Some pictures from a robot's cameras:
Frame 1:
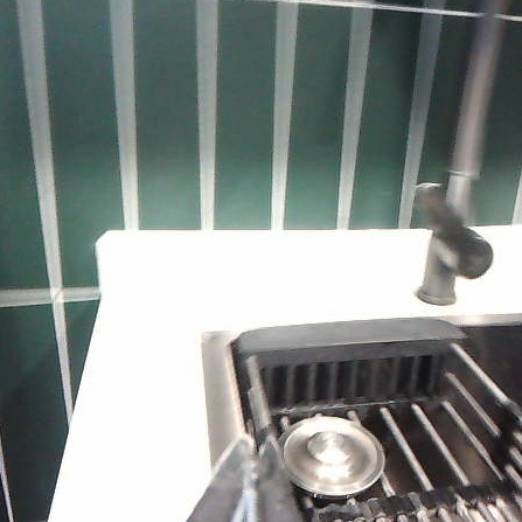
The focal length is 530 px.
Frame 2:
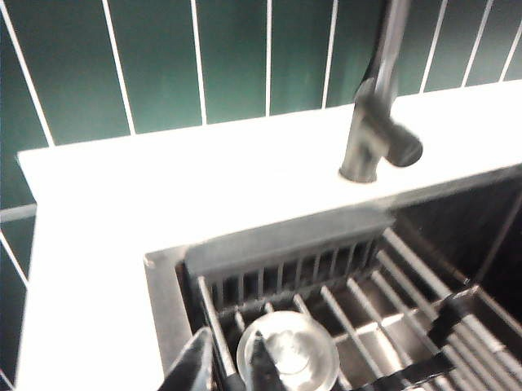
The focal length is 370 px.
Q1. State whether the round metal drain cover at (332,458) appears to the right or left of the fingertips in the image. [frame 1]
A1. right

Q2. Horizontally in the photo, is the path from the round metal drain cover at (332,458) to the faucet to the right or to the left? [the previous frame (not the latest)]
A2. right

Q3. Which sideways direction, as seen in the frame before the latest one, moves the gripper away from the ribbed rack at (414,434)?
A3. left

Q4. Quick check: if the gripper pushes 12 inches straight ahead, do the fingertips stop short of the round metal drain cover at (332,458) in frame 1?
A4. No.

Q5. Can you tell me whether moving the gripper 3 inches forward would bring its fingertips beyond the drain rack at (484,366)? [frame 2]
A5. No.

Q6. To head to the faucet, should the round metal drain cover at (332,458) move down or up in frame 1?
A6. up

